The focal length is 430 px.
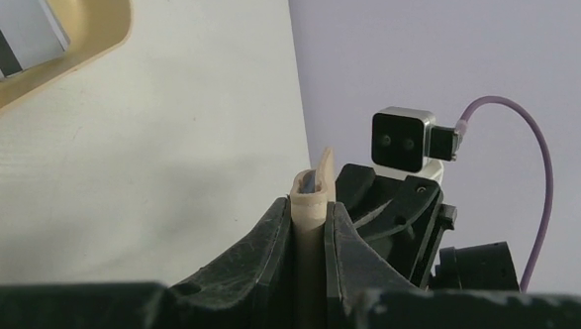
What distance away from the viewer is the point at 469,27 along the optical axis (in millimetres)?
750

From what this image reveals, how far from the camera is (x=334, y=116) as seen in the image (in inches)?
32.78

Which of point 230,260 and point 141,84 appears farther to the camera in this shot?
point 141,84

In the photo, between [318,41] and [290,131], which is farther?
[318,41]

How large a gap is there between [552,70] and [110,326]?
0.844 meters

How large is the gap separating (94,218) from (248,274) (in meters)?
0.252

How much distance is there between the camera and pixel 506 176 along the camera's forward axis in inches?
29.02

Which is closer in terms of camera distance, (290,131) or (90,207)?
(90,207)

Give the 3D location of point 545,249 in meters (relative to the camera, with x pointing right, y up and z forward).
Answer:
(0.456, -0.151, 0.727)

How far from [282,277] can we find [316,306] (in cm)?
2.6

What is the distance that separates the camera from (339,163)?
2.724 feet

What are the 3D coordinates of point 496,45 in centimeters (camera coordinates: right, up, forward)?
(37.0, 21.5, 73.7)

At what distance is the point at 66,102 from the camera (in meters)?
0.295

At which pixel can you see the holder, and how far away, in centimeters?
(311, 199), 12.1 centimeters

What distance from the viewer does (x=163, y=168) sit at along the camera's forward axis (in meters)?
0.385

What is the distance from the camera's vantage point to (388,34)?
2.615 ft

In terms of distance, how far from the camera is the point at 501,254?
30.0 cm

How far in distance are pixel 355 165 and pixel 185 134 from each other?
197 millimetres
